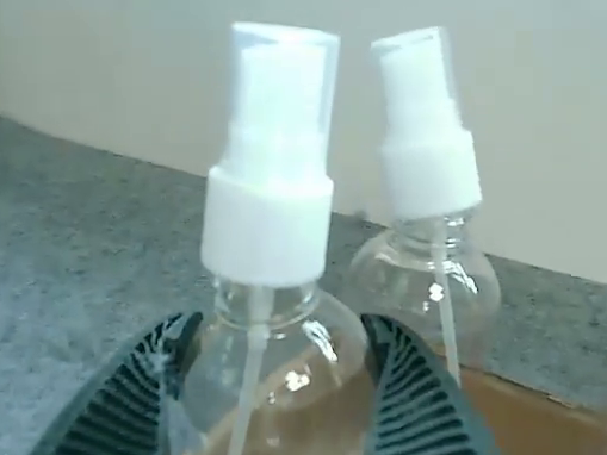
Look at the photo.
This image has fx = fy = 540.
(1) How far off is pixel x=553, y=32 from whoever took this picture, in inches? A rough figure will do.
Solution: 11 in.
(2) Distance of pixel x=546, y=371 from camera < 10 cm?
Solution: Nope.
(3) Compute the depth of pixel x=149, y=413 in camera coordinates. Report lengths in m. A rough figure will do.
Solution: 0.09 m.
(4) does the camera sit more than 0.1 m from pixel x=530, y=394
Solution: Yep.
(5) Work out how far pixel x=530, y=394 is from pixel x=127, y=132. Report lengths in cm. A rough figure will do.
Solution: 40 cm.
